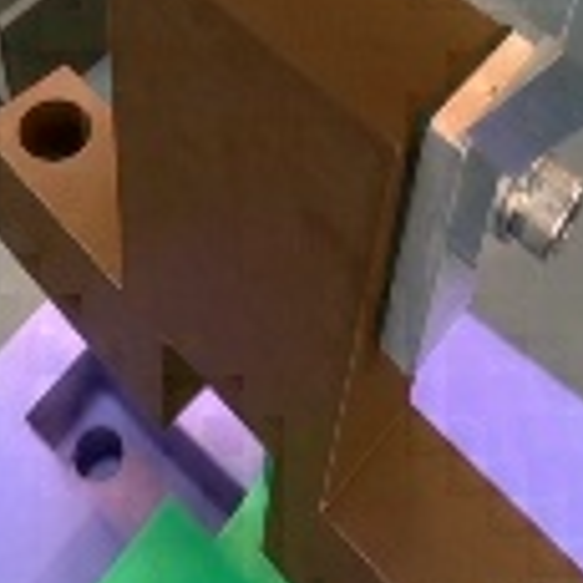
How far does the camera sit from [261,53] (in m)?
0.123

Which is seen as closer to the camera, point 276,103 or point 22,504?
point 276,103

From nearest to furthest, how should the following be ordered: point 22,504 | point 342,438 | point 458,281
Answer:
point 458,281 → point 342,438 → point 22,504

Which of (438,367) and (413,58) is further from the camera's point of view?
(438,367)

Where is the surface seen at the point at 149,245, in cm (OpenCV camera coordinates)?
(-3.1, -0.7, 17.1)

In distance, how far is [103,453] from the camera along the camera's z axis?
0.970 feet

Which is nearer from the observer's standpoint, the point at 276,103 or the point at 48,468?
the point at 276,103

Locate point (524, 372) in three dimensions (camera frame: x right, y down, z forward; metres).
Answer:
(0.083, 0.022, 0.292)

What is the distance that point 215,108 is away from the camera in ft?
0.447

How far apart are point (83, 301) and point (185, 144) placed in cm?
7.5

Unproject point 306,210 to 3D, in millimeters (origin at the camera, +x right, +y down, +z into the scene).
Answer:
(2, -10, 130)

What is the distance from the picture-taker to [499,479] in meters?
0.270

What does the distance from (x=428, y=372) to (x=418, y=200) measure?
175 millimetres

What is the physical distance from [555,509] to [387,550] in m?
0.124

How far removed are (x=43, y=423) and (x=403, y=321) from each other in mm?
181

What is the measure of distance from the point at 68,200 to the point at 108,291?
0.076ft

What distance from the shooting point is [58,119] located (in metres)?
0.224

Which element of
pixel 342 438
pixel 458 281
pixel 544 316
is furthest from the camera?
pixel 544 316

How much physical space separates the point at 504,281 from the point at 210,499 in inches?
6.89

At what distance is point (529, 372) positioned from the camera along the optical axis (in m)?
0.292

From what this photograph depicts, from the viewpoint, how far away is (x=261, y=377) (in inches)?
6.30

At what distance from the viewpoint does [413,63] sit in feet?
0.402

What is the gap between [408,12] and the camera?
129 mm
